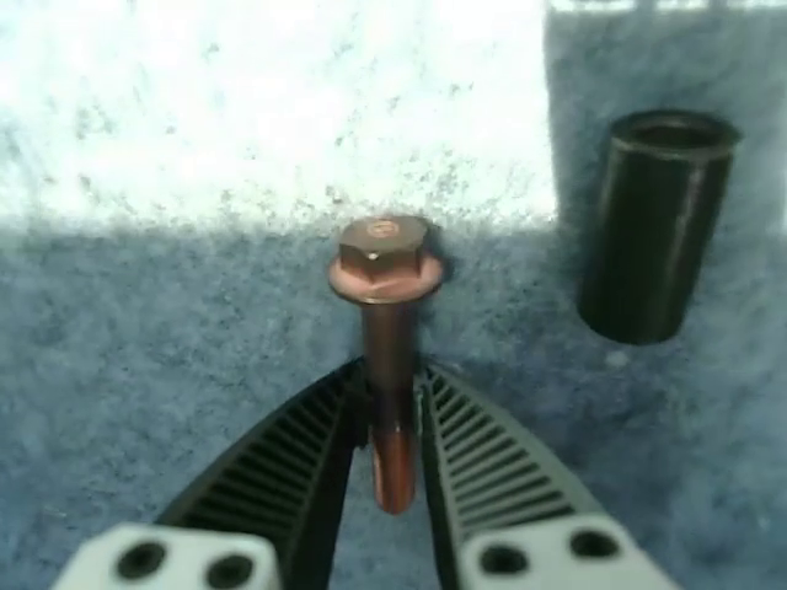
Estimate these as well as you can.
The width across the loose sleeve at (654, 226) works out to 1.7 cm.
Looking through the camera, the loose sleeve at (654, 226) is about 8.2 cm away.
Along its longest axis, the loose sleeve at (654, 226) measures 3.8 cm.
